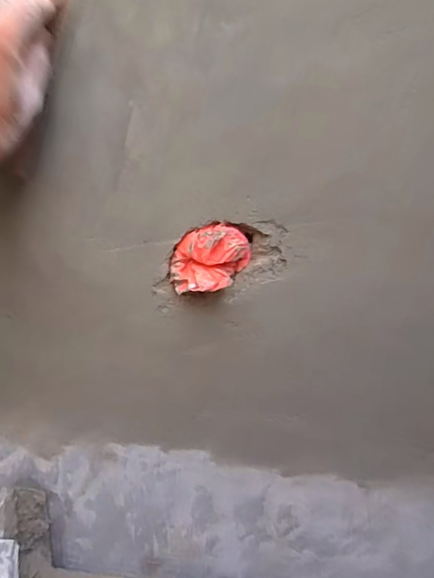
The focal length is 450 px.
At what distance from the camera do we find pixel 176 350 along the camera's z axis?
40.9cm

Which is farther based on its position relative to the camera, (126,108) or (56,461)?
(56,461)

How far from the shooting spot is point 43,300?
395 millimetres

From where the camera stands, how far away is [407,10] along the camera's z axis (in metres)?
0.283

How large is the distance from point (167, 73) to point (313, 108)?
105 millimetres

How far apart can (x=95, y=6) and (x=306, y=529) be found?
20.44 inches

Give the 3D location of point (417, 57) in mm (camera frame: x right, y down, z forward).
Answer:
(130, -152, 294)

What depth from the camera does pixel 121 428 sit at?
1.497 ft

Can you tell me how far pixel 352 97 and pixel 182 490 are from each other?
1.340ft

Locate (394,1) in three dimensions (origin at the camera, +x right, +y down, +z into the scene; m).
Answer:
(0.112, -0.183, 0.282)

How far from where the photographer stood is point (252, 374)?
414mm

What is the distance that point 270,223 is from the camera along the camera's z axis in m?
0.351

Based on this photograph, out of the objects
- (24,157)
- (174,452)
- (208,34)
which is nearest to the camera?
(208,34)

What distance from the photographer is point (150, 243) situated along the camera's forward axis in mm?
364

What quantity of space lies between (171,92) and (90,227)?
0.125 metres

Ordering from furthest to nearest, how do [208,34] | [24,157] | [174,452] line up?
[174,452] → [24,157] → [208,34]

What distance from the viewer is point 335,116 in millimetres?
311

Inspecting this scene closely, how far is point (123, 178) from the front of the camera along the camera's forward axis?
13.35 inches

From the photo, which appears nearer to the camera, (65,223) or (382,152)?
(382,152)

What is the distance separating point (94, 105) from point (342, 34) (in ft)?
0.582

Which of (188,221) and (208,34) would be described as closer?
(208,34)

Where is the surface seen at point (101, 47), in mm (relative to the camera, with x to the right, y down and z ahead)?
(-81, -169, 301)

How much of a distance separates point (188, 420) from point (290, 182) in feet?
0.812
